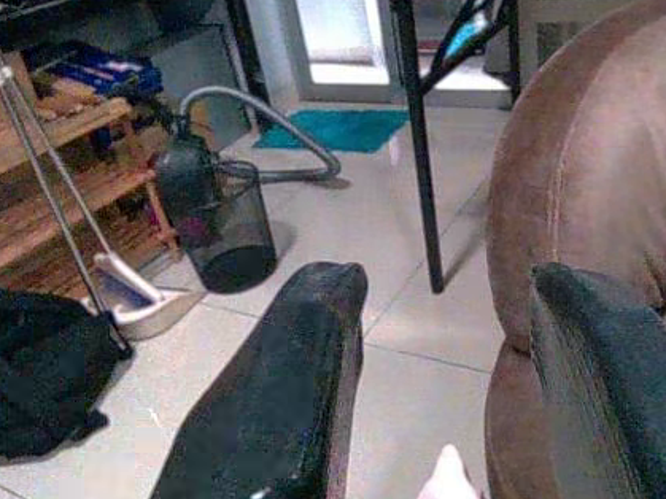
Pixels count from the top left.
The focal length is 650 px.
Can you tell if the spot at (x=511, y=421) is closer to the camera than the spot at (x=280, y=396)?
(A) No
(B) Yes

A

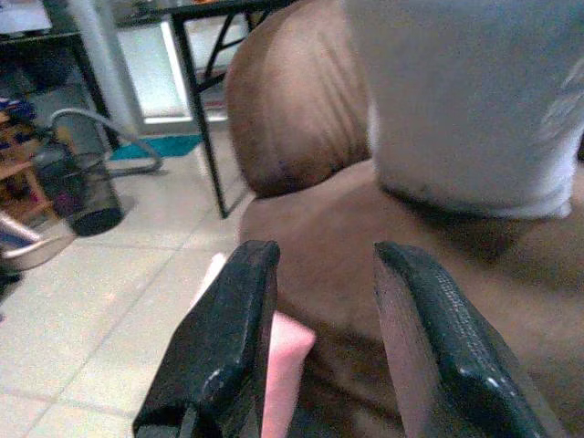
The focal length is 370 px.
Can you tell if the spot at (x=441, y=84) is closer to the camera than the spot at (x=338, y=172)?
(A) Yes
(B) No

A

